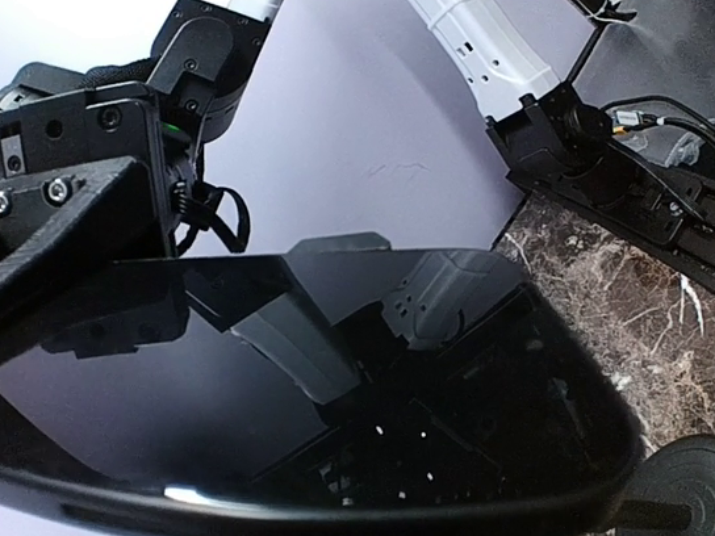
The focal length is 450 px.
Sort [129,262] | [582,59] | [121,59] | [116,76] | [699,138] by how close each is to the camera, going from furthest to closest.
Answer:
[582,59] → [121,59] → [699,138] → [116,76] → [129,262]

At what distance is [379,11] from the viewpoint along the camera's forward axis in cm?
50.2

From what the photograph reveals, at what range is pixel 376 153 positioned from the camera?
573 mm

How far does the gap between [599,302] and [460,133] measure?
307mm

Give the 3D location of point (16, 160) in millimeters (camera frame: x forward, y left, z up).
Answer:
(122, 118, 38)

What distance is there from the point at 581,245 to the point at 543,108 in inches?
6.69

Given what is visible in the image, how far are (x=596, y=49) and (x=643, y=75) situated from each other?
13.9 cm

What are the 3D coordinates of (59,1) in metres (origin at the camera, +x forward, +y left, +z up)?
(0.426, 0.383, 0.350)

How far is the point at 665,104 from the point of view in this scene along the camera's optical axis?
368 mm

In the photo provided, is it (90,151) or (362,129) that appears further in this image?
(362,129)

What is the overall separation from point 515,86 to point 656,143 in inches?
7.01

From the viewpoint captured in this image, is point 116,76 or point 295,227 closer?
point 116,76

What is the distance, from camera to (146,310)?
0.288 feet

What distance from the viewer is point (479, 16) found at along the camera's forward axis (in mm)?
313

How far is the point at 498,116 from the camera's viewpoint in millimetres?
352

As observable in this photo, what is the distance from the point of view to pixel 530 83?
313mm

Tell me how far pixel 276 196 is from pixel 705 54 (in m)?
0.543

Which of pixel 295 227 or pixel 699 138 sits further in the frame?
pixel 295 227

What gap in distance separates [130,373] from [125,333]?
0.49 inches

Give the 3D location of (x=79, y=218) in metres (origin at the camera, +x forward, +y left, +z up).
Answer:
(0.091, 0.065, 0.012)

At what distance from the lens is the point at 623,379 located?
1.022ft

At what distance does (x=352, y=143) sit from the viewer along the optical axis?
56.3 centimetres

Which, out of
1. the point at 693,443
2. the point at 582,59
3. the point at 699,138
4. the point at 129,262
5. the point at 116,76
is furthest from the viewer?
the point at 582,59
